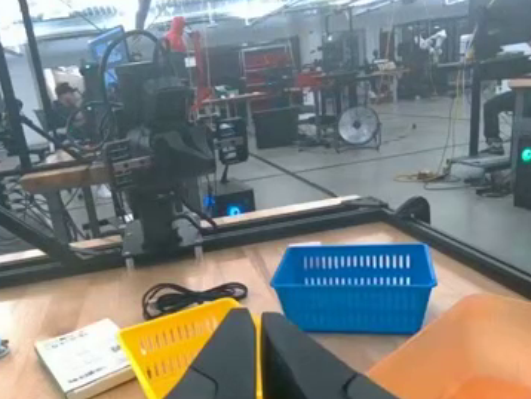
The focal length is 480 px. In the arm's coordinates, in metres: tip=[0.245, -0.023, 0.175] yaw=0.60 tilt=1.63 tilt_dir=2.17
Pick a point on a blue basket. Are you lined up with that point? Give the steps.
Blue basket: at (353, 288)
Where the gripper would land if lowered straight down: below the picture
Error right in the picture ≈ 0.090 m
Error up in the picture ≈ 0.321 m
Picture right, in the arm's axes = (cos(yaw), sin(yaw)) = (cos(0.60), sin(0.60)) = (0.825, 0.565)
Picture up, in the arm's axes = (-sin(yaw), cos(yaw)) = (-0.565, 0.825)
Move = error right * picture right + error up * picture up = 0.090 * (0.825, 0.565) + 0.321 * (-0.565, 0.825) = (-0.107, 0.316) m
New position = tip + move = (0.245, -0.023) + (-0.107, 0.316) = (0.138, 0.293) m
Distance to move = sqrt((-0.107)^2 + 0.316^2) = 0.334 m
Lined up (within 0.02 m)? 0.334 >= 0.02, so no
